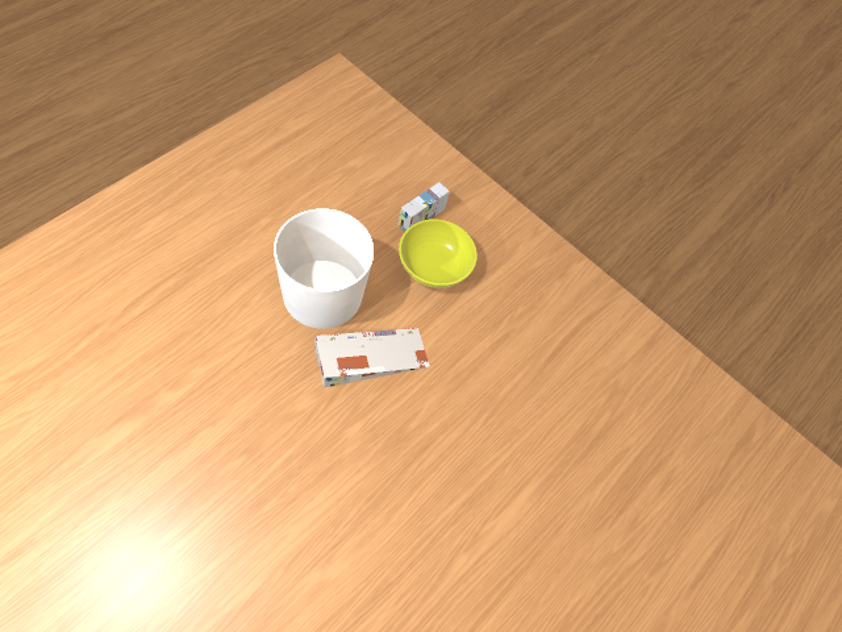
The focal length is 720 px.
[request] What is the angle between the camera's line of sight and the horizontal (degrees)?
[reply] 60
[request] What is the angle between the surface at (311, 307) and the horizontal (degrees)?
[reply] 86
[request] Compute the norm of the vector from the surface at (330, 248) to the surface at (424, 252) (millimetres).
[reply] 137
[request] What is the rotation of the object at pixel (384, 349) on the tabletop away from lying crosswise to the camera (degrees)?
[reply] 16
